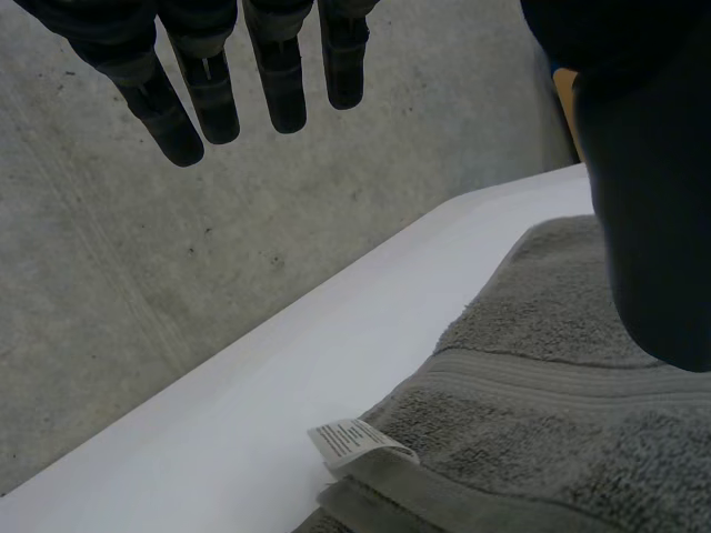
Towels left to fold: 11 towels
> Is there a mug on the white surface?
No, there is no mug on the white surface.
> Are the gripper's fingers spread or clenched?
The fingers are extended and spread apart.
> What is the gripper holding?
The gripper does not appear to be holding anything.
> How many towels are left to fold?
11 towels
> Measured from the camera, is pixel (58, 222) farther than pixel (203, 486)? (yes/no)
yes
